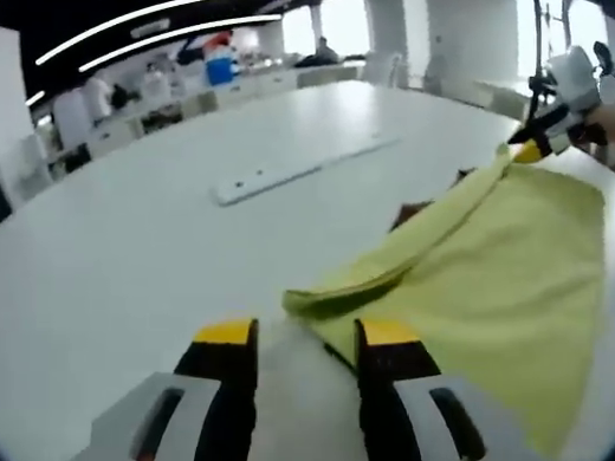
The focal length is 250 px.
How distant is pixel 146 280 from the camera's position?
178 mm

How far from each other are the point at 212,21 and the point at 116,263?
272.86 inches

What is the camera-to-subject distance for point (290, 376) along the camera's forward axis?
0.12m

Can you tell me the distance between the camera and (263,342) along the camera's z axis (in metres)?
0.14

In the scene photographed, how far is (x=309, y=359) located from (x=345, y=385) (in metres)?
0.03

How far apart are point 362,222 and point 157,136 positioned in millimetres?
651

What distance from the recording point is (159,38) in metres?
3.83

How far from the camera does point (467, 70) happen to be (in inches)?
124.31

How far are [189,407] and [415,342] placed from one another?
83 mm

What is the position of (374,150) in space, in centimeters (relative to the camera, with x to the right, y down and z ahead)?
(9.3, -10.9, 32.6)

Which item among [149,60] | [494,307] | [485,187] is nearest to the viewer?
[494,307]

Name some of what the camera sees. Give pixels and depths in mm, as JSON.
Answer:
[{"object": "template", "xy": [410, 215], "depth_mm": 204}, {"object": "white table", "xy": [94, 255], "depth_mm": 206}, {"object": "yellow garment", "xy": [484, 273], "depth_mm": 142}, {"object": "long flat white strip", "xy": [297, 166], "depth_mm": 307}]

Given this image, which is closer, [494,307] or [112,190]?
[494,307]

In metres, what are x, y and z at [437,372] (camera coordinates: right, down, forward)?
(0.043, 0.049, 0.067)

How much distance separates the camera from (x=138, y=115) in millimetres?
1498

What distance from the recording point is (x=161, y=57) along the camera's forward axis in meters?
4.12

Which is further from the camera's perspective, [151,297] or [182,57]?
[182,57]

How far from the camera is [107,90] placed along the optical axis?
2.58 metres
